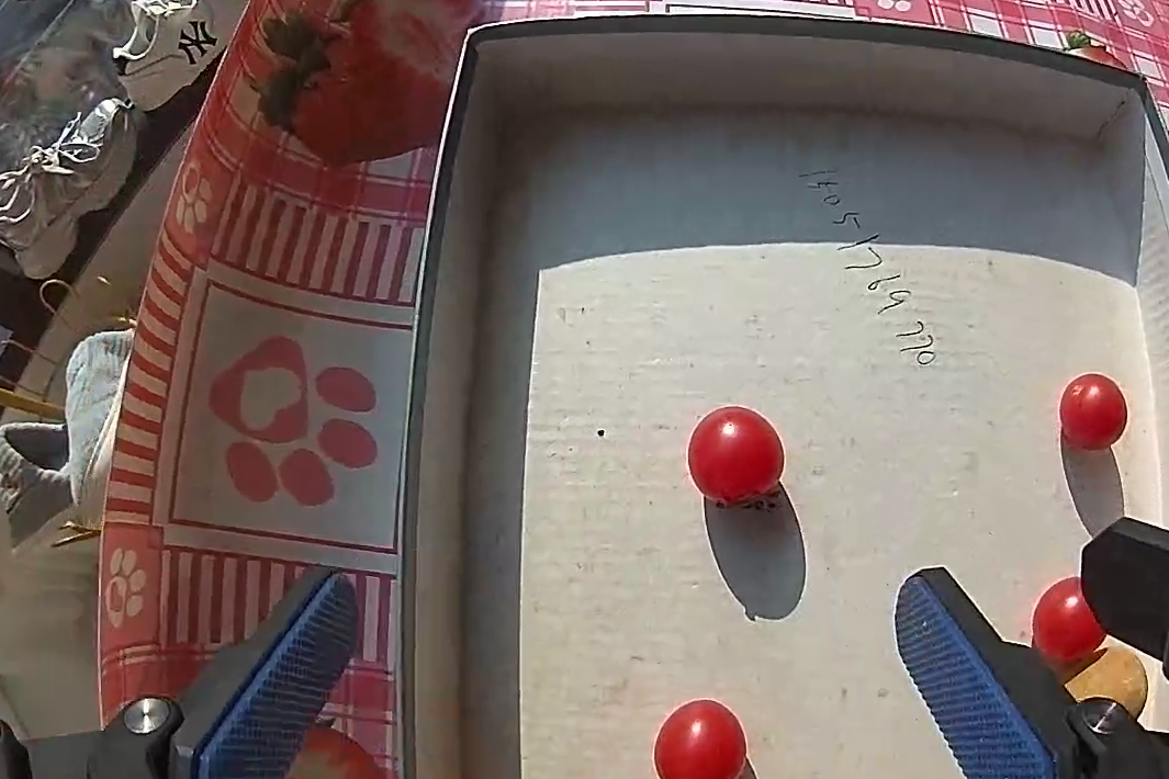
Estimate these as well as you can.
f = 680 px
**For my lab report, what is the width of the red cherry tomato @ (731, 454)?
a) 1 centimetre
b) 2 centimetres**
b)

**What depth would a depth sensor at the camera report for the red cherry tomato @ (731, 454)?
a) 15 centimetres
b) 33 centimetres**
a)

